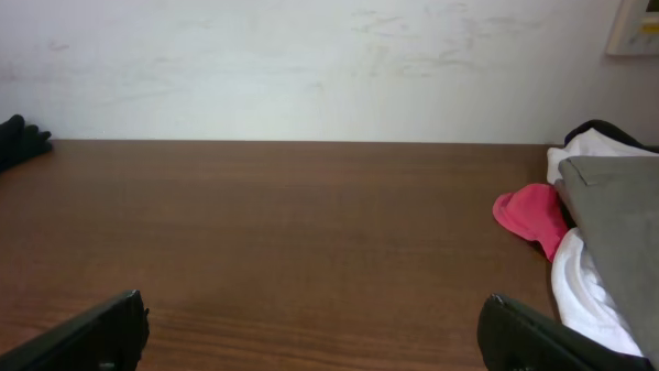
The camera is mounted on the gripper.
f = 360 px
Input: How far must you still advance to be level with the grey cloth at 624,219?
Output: approx. 21.6 cm
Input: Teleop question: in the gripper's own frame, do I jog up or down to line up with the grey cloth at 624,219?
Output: down
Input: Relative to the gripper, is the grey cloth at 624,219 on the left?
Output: no
